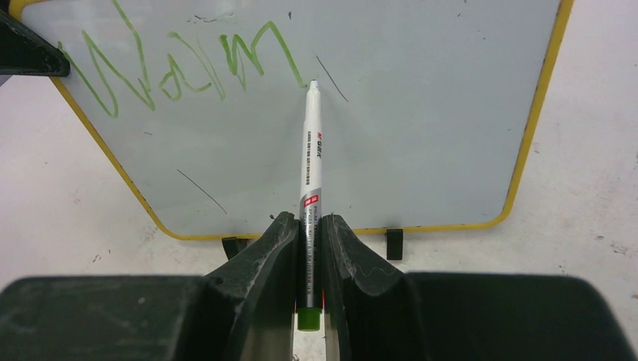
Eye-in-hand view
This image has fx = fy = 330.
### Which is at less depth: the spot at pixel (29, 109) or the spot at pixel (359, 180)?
The spot at pixel (359, 180)

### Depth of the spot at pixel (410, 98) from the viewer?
19.8 centimeters

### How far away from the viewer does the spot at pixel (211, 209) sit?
28.9 centimeters

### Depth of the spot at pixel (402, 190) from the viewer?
24.1 centimeters

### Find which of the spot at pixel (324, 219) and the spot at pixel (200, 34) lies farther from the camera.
The spot at pixel (200, 34)

